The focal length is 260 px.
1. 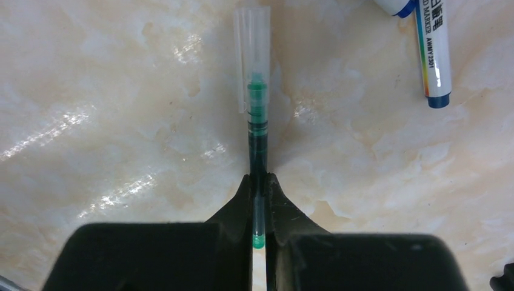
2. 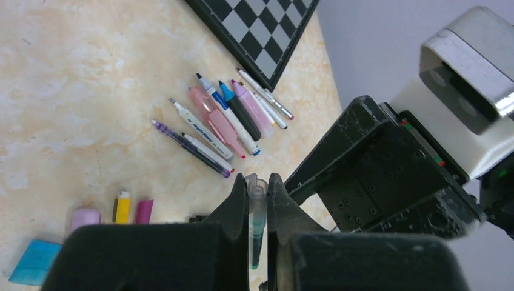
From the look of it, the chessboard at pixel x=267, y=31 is forty-two centimetres from the camera.
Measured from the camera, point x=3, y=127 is twenty-one centimetres away.
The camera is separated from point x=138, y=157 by twenty-eight centimetres.
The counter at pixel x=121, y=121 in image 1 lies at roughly thirteen centimetres from the camera.
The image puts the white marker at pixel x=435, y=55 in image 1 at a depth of eleven centimetres.
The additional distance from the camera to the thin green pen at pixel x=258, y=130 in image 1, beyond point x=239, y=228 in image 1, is five centimetres.
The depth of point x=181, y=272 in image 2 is three centimetres.
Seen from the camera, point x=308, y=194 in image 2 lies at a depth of eighteen centimetres.
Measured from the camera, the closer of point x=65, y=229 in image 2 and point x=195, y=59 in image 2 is point x=65, y=229 in image 2.
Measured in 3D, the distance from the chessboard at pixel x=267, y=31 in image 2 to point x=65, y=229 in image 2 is thirty-seven centimetres.
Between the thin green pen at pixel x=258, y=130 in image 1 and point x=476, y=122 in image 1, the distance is twelve centimetres.
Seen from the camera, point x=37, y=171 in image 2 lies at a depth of twenty-two centimetres.
